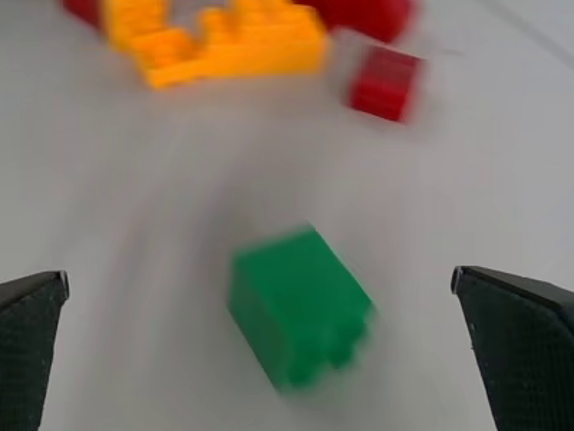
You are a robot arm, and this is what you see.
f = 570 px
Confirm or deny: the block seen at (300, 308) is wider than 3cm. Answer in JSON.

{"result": true}

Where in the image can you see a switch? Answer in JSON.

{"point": null}

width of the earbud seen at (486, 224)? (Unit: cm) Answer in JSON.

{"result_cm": null}

